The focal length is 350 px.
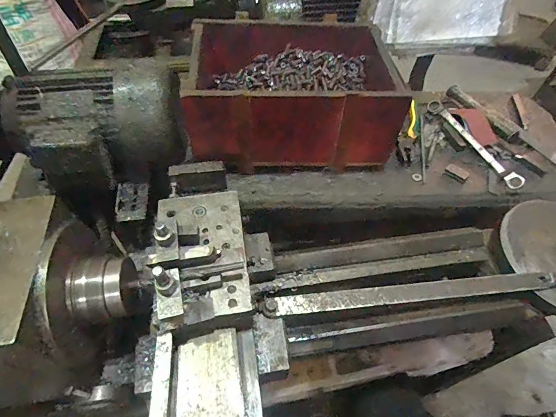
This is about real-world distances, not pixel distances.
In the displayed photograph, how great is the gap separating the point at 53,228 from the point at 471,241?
0.576 meters

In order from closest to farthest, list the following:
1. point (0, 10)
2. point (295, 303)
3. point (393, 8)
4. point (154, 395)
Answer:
point (154, 395)
point (295, 303)
point (393, 8)
point (0, 10)

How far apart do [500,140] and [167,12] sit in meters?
0.992

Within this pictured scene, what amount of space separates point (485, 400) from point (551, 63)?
178.9 centimetres

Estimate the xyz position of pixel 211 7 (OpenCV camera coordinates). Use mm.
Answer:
(-195, -588, 1029)

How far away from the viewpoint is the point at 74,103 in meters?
0.559

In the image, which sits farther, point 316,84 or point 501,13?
point 501,13

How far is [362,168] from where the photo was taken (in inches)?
25.74

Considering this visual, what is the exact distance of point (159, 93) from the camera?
22.91 inches

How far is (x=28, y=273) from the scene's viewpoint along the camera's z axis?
32.9 centimetres

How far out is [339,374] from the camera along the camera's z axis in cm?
56.9

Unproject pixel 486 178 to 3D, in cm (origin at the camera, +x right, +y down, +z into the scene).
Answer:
(38.8, -5.6, 65.1)

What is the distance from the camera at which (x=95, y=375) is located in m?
0.426

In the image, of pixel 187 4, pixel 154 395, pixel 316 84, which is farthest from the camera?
pixel 187 4

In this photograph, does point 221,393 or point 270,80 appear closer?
point 221,393

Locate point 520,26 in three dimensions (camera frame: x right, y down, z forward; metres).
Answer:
(1.357, -1.016, 1.962)

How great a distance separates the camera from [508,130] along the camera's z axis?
719mm

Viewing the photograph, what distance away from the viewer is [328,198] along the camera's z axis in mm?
635

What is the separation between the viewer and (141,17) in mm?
1101

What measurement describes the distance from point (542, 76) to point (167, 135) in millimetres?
2413

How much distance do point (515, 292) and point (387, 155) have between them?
29.9cm

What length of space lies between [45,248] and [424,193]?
0.588 metres

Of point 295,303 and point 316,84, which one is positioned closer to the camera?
point 295,303
